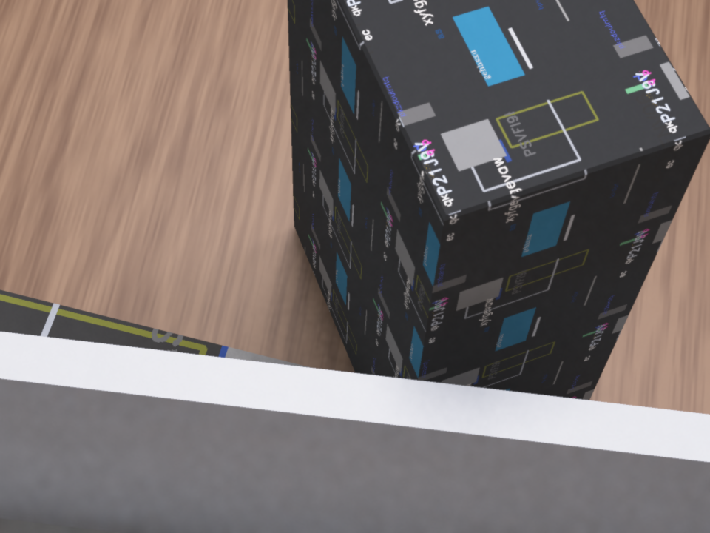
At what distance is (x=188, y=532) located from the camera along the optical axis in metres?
0.415

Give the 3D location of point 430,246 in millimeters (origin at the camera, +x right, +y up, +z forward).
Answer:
(17, 4, 307)

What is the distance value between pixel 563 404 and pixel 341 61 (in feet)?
0.320

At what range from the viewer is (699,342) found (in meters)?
0.464

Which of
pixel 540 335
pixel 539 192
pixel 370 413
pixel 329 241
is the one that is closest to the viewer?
pixel 539 192

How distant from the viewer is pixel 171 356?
32.5 cm

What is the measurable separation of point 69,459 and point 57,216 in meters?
0.135

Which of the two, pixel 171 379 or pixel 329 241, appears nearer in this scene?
pixel 171 379

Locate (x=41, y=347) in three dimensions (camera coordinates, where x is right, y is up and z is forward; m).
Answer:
(-0.074, -0.019, 0.325)

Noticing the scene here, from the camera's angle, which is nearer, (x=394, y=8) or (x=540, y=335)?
(x=394, y=8)

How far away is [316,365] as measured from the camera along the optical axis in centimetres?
45.7

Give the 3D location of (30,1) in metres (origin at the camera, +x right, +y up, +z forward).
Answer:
(-0.123, 0.101, 0.524)

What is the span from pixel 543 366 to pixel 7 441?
5.86 inches

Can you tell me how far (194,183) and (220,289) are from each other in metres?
0.043

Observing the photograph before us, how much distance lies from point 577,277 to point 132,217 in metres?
0.192

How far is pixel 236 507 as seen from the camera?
38.8cm

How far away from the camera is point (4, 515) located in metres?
0.422

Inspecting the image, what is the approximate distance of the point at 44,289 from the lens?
0.467 meters

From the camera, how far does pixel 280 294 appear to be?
0.468m

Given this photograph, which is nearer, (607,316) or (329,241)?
(607,316)

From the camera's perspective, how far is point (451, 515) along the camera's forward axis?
1.221ft

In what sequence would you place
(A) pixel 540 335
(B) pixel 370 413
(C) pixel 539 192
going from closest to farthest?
(C) pixel 539 192 → (B) pixel 370 413 → (A) pixel 540 335

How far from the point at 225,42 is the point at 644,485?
0.843 feet
